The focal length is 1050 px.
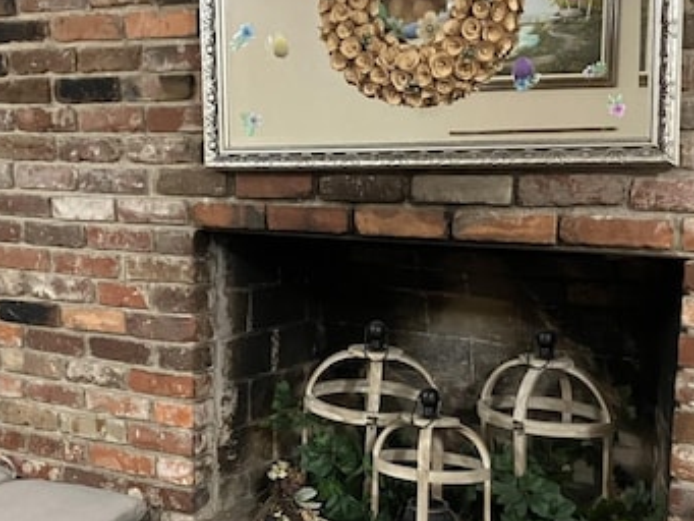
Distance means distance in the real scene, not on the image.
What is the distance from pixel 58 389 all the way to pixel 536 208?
135 centimetres

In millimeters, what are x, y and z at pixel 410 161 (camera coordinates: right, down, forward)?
(127, -202, 2200)

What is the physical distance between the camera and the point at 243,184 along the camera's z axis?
2422mm

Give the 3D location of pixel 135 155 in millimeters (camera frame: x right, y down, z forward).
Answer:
(-516, -256, 2540)

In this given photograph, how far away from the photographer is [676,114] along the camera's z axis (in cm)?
198

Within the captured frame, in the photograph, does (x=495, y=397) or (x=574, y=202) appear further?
(x=495, y=397)

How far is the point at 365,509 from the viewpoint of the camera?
252 centimetres

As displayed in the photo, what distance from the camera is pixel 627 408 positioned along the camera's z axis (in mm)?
2577

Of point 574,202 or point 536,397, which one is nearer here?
point 574,202

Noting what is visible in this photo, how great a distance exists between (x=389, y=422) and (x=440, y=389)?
0.34m

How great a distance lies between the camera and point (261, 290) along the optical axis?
2.74m

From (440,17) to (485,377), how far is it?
1019mm

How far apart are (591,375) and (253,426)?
2.81 feet

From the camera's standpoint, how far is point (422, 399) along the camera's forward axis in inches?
93.5

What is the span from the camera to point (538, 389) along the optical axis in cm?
271

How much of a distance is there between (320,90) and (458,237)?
44 centimetres

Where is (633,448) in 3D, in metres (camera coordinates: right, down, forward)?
(0.69, 0.46, 2.62)

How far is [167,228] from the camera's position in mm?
2523

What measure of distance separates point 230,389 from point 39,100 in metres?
0.89

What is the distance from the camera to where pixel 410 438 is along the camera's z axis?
2.70m
